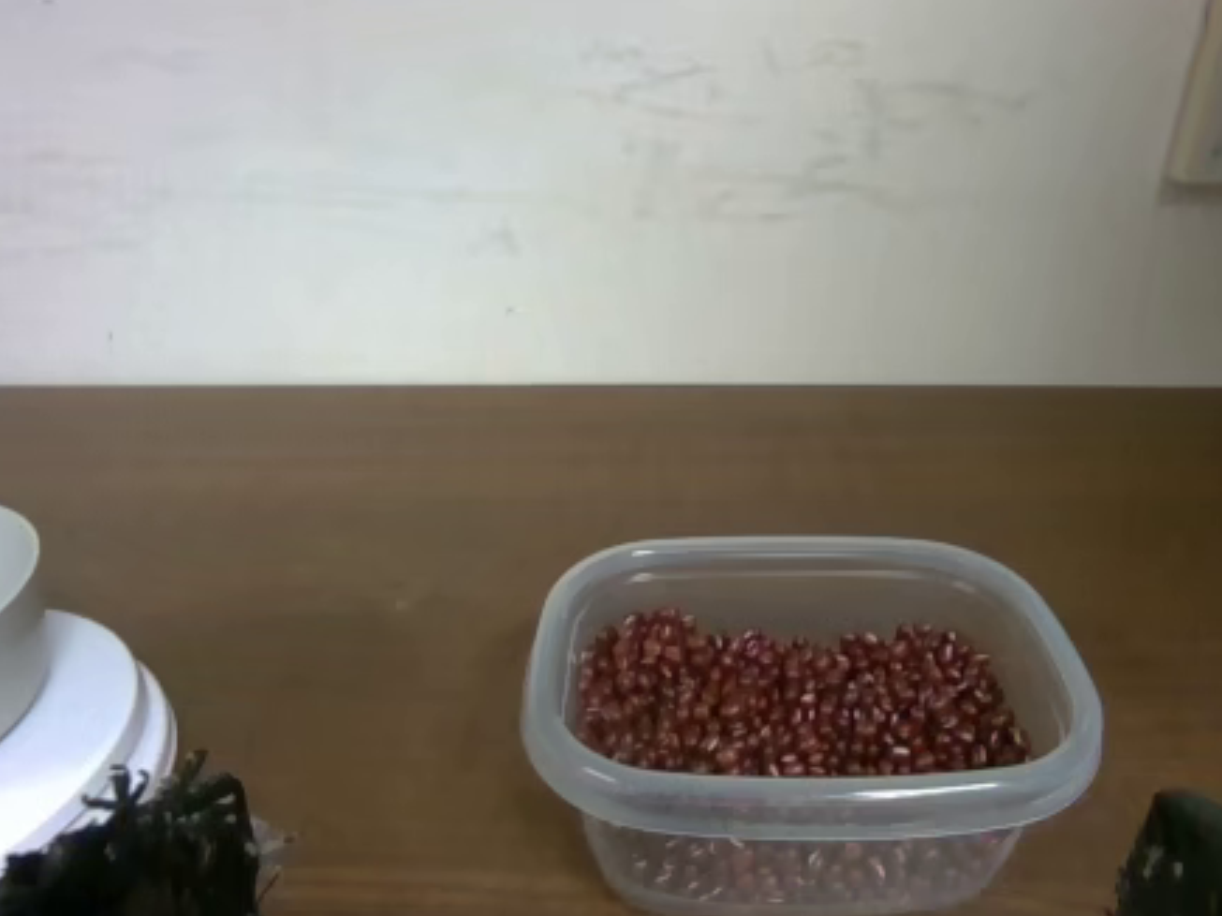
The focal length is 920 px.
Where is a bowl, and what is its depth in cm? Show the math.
Pixel: (914, 833)
Opposite edges: (523, 727), (1099, 727)
Size in pixels = 1099 - 523 = 576 px
Actual size ~ 15.5 cm
Distance from the camera = focal length * actual size / size in pixels = 920 * 15.5 / 576 = 24.8 cm
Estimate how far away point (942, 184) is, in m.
0.575
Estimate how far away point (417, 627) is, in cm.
39.5
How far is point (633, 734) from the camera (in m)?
0.274
